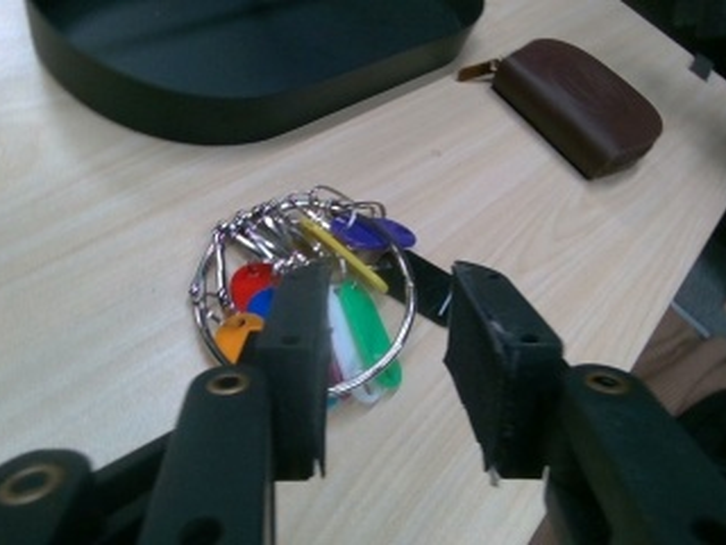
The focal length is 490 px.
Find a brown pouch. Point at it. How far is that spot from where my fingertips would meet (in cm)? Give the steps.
Where the fingertips would meet: pixel (384, 305), depth ≈ 11.4 cm
Brown pouch: pixel (577, 103), depth ≈ 30.9 cm
Forward = object depth − fingertip depth = 30.9 − 11.4 = 19.5 cm
Right of the fingertips ≈ 13.8 cm
Down from the fingertips ≈ -11.4 cm
Straight-line distance = √(forward² + right² + down²) = √(19.5² + 13.8² + (-11.4)²) = 26.5 cm
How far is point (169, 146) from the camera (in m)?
0.224
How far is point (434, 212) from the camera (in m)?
0.257
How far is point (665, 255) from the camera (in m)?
0.301
